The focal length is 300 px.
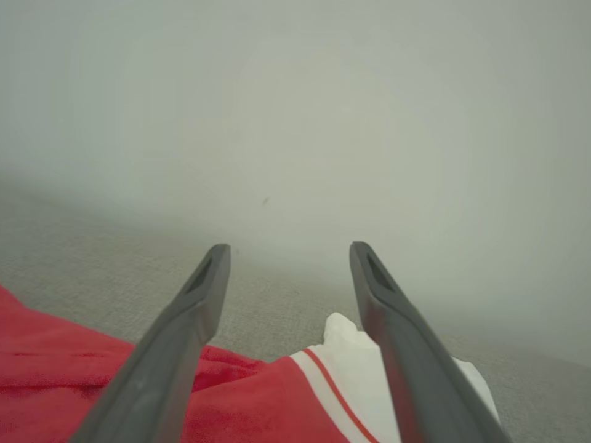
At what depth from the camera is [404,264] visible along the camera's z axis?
1.241 ft

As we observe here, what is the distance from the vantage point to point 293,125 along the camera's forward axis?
34.2 centimetres

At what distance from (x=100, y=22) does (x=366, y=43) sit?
11.54 inches

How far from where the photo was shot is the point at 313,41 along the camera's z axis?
305mm

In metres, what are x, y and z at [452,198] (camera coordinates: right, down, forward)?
(0.175, -0.026, 0.331)

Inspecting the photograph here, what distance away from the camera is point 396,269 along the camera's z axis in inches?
15.14

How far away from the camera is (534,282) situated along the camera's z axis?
347 mm

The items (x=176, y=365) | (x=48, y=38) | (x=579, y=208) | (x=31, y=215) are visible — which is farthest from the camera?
(x=48, y=38)

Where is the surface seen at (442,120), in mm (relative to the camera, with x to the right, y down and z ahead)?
(147, -101, 304)

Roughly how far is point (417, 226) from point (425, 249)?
1.30 inches

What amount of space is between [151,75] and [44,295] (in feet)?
0.89

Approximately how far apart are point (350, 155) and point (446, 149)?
0.325ft

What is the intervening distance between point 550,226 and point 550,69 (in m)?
0.16

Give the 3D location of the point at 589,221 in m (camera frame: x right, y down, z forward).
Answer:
(0.315, -0.001, 0.305)

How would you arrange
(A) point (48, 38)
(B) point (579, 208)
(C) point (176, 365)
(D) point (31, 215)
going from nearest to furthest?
(C) point (176, 365)
(D) point (31, 215)
(B) point (579, 208)
(A) point (48, 38)

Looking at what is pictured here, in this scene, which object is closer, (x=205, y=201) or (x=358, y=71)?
(x=358, y=71)

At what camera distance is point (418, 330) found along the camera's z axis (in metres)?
0.07

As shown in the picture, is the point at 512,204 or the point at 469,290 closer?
the point at 512,204

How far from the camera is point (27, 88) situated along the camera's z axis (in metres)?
0.40

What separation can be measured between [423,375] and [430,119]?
0.988 ft

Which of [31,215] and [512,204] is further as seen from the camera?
[512,204]

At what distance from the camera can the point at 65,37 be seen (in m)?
0.36

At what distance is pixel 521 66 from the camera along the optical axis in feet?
0.89
